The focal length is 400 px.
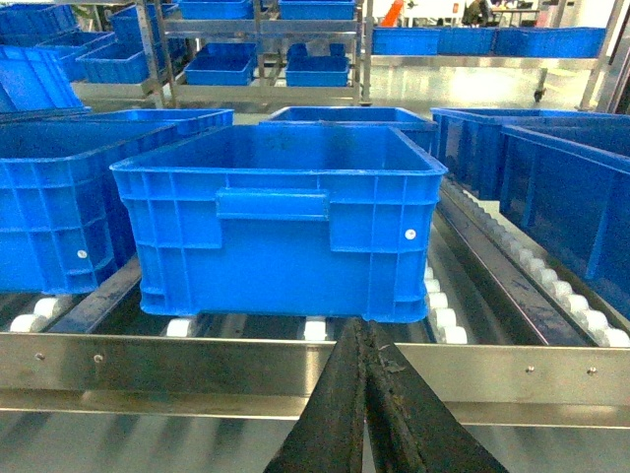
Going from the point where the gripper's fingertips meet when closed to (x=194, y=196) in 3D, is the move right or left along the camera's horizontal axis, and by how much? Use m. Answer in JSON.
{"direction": "left", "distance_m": 0.129}

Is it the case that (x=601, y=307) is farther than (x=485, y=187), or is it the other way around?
(x=485, y=187)

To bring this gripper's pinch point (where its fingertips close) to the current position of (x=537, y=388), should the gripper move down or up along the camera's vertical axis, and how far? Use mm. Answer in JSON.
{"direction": "down", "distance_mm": 116}

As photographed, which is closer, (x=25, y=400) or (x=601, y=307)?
(x=25, y=400)

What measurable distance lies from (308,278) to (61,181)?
0.283m

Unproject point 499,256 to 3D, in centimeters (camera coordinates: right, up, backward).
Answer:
(26.1, -1.7, -57.7)

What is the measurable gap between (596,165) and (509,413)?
0.336 meters

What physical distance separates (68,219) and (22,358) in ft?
0.491

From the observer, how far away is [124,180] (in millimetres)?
372

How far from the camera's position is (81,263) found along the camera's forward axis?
45.7 centimetres

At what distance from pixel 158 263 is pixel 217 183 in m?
0.107

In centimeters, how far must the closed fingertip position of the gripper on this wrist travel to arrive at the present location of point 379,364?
2.1

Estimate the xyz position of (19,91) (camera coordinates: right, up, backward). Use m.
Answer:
(-0.752, 0.383, -0.971)

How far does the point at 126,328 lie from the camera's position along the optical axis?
43.5cm

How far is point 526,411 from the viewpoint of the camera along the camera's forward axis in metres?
0.393

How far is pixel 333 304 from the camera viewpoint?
41.8 cm

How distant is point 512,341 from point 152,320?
1.335 ft

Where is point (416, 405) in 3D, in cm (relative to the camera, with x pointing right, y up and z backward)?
(1.7, -2.8, -7.0)

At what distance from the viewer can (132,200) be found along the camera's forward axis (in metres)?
0.382

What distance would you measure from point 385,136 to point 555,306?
1.380 ft

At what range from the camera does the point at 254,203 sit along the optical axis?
1.169 ft

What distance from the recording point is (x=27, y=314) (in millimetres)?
476

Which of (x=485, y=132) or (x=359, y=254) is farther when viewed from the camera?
(x=485, y=132)

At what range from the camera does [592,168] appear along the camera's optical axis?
51.1 cm

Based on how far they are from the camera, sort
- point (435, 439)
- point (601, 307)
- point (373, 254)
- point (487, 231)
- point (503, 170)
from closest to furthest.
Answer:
point (435, 439), point (373, 254), point (601, 307), point (487, 231), point (503, 170)

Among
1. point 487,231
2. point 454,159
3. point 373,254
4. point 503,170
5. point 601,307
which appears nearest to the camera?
point 373,254

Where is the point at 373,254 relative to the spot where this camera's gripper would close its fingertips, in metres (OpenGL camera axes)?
(0.042, 0.013, -0.289)
